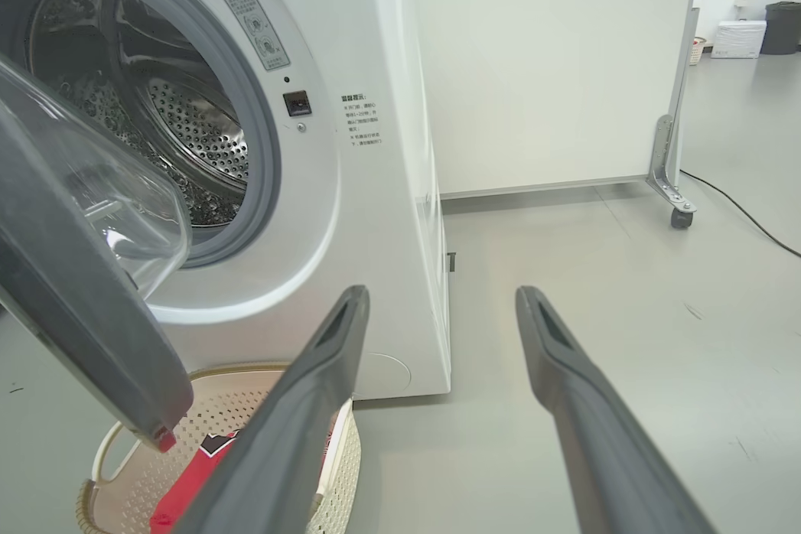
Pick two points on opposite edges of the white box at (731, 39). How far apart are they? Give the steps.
Physical span: about 29.6 cm
Edge pixels: (714, 39), (763, 39)
Apparent span = 763 - 714 = 49 px
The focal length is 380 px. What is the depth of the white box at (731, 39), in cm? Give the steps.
Depth = focal length * physical span / apparent span = 380 * 29.6 / 49 = 229.6 cm
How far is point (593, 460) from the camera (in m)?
0.062
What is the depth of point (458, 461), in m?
0.501
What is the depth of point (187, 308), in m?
0.464
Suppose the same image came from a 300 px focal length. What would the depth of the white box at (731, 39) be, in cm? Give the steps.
Depth = focal length * physical span / apparent span = 300 * 29.6 / 49 = 181.2 cm
